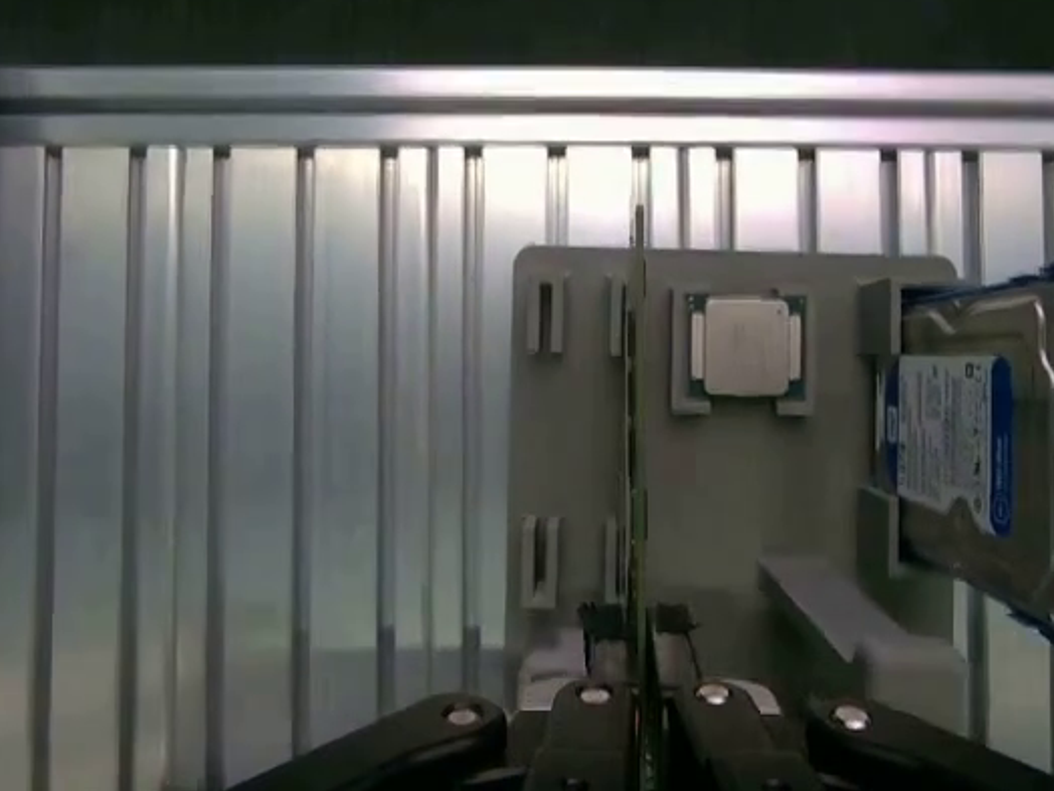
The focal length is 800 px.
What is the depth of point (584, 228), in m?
0.373
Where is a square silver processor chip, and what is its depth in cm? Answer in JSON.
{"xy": [745, 345], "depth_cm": 35.1}
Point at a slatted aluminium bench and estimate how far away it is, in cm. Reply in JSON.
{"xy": [258, 445], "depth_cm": 36.8}
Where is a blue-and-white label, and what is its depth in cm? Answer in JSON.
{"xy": [972, 445], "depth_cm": 27.2}
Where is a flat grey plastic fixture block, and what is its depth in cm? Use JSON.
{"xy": [576, 445], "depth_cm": 36.2}
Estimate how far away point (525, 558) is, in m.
0.343
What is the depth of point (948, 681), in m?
0.226
